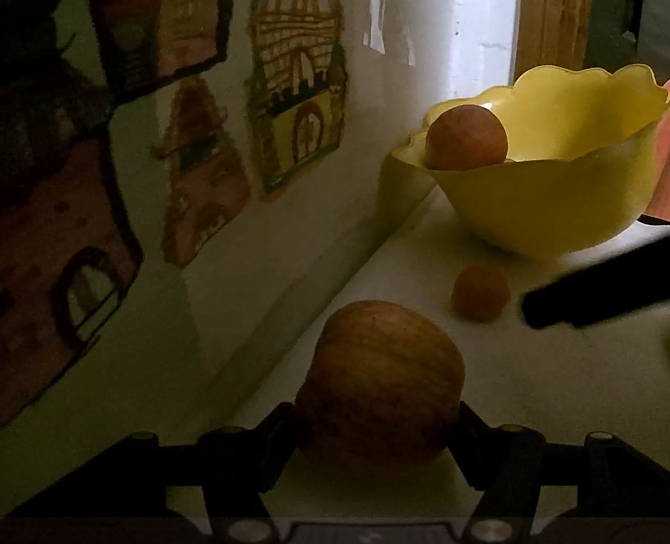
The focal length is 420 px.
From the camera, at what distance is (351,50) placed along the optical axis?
0.204m

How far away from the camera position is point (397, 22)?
0.248m

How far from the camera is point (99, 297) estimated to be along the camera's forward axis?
104mm

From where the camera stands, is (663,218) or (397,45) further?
(663,218)

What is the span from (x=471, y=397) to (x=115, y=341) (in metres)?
0.154

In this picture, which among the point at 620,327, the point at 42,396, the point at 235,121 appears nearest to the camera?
the point at 42,396

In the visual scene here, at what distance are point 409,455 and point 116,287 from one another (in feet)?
0.329

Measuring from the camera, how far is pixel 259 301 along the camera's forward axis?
181 mm

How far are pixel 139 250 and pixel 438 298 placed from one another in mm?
181

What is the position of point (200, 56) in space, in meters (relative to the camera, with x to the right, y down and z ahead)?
(-0.045, -0.071, 0.116)

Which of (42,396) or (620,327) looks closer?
(42,396)

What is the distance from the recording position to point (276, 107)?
0.161 metres

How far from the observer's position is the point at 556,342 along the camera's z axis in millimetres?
211

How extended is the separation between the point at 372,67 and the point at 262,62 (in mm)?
108

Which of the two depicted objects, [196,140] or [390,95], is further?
[390,95]

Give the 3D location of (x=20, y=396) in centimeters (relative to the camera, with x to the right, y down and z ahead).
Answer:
(-8.4, 3.0, 8.1)

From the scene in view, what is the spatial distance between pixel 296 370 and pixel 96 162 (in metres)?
0.137

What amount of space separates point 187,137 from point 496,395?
172mm

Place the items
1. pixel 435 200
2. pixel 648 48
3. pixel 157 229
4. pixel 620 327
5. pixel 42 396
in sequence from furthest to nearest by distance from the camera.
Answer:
pixel 648 48, pixel 435 200, pixel 620 327, pixel 157 229, pixel 42 396

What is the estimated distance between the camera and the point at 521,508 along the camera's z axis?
0.060 meters

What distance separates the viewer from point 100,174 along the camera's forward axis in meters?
0.096

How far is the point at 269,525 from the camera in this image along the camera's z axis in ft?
0.190

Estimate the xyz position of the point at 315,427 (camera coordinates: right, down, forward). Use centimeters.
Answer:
(-0.6, 4.6, 11.7)
